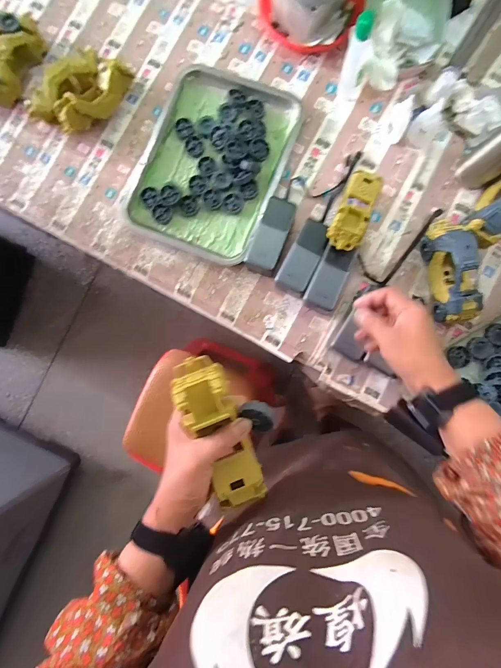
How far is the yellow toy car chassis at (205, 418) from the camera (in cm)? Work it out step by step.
Edges: (186, 359), (252, 503)
Actual size ≈ 16.4 cm
Apparent size = √((252 − 186)² + (503 − 359)²) = 158 px
Focal length ≈ 320 px
Distance from the camera = focal length × actual size ÷ apparent size = 320 × 16.4 ÷ 158 = 33.2 cm
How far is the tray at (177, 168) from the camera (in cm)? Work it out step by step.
Edges: (250, 81), (175, 248)
Actual size ≈ 34.9 cm
Apparent size = √((250 − 175)² + (248 − 81)²) = 183 px
Distance from the camera = focal length × actual size ÷ apparent size = 320 × 34.9 ÷ 183 = 61.0 cm
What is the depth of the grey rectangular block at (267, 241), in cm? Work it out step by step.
Edges: (285, 198), (256, 273)
Actual size ≈ 14.4 cm
Apparent size = √((285 − 256)² + (273 − 198)²) = 80 px
Distance from the camera = focal length × actual size ÷ apparent size = 320 × 14.4 ÷ 80 = 57.6 cm
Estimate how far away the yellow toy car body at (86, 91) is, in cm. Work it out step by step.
Edges: (104, 58), (65, 132)
Actual size ≈ 16.3 cm
Apparent size = √((104 − 65)² + (132 − 58)²) = 84 px
Distance from the camera = focal length × actual size ÷ apparent size = 320 × 16.3 ÷ 84 = 62.1 cm
